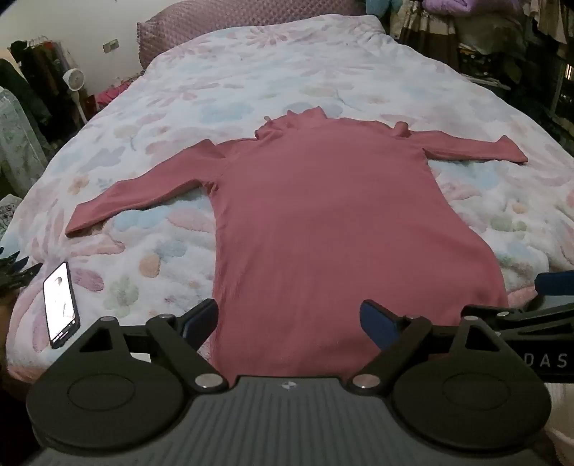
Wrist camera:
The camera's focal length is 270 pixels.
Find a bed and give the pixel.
(251, 72)
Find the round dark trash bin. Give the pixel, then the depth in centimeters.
Not in this picture
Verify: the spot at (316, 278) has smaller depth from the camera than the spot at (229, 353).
Nope
